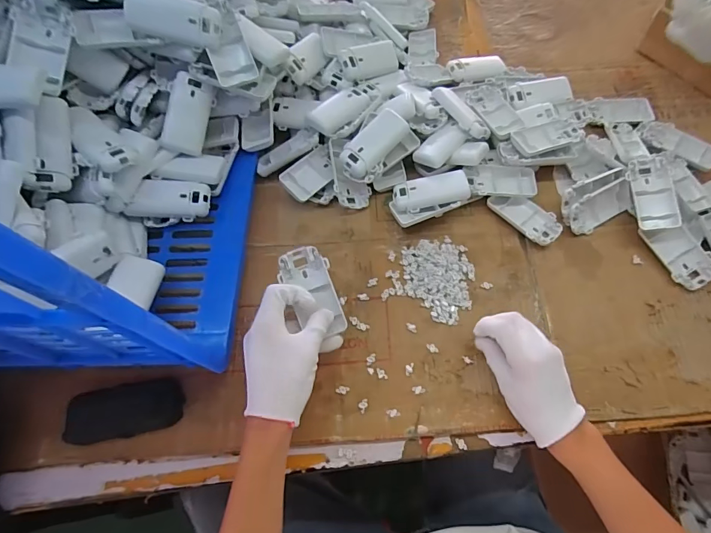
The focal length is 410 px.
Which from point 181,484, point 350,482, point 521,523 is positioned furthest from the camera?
point 350,482

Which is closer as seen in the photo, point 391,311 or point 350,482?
point 391,311

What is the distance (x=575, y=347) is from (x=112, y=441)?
506mm

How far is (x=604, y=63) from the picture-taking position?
60.8 centimetres

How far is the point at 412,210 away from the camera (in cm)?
50.5

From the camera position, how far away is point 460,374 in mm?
446

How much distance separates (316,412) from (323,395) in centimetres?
1.8

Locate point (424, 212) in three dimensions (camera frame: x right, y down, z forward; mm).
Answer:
(87, -67, 501)

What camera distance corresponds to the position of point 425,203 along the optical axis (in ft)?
1.65

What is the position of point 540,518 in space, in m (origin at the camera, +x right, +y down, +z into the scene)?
(0.239, 0.324, 0.504)

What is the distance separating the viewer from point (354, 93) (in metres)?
0.56

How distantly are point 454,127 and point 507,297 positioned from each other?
0.23 meters

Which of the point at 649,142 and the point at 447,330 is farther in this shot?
the point at 649,142

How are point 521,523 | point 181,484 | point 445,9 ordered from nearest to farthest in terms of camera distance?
point 181,484 < point 521,523 < point 445,9

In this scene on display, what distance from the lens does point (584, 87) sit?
595 millimetres

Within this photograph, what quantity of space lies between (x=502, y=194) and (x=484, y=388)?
0.806ft

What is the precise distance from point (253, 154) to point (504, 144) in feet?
1.10

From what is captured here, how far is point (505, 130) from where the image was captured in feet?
1.69

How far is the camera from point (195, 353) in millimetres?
405

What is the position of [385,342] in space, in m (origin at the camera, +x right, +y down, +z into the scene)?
(0.036, 0.087, 0.469)

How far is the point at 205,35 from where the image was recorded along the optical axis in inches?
18.39

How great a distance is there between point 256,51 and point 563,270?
44.7 cm
